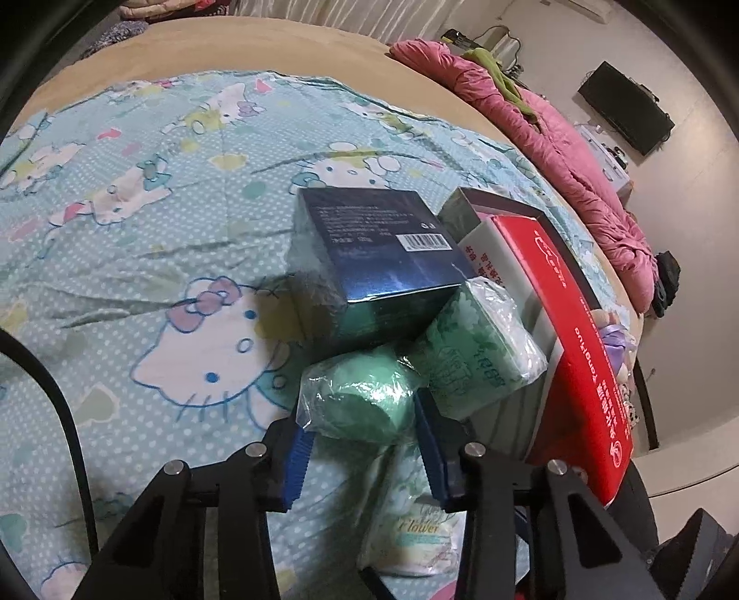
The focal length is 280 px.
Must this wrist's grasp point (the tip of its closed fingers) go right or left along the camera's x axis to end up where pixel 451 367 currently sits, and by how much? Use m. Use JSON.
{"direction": "right", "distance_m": 0.040}

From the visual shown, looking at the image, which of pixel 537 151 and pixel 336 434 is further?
pixel 537 151

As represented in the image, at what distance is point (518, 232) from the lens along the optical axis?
134mm

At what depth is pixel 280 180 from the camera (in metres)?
0.205

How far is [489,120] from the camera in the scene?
27.51 inches

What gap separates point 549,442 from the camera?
4.64 inches

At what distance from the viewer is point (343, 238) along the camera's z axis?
116 mm

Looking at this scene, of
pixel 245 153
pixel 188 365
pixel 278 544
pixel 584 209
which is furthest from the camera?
pixel 584 209

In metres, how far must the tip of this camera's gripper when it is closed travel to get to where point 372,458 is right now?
0.036

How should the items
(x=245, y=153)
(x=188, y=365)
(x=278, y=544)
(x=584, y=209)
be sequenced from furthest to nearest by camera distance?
(x=584, y=209) > (x=245, y=153) > (x=188, y=365) > (x=278, y=544)

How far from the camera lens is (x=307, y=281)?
13.3cm

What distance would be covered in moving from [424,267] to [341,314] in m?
0.044

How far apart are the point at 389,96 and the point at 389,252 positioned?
491 mm

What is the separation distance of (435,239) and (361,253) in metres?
0.045

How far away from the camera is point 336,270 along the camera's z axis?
0.106 metres

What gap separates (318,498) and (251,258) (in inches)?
5.61

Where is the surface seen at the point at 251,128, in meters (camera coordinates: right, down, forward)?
(-0.118, -0.198, 0.221)

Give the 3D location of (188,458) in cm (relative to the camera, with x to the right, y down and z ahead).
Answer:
(-7.8, 5.9, 9.6)

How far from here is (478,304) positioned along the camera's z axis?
109 millimetres

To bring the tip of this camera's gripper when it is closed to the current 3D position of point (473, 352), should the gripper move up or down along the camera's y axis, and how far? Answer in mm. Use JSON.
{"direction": "up", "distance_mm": 22}

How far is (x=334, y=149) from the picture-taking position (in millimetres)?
251

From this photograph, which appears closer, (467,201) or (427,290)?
(427,290)

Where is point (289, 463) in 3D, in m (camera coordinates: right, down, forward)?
(-0.023, 0.042, 0.075)

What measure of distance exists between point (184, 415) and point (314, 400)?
0.066 m

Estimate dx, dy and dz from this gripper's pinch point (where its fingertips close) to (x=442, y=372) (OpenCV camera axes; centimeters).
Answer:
(3.7, -1.0, 0.5)

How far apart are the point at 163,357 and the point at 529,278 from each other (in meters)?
0.186

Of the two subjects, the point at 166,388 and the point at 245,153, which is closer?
the point at 166,388
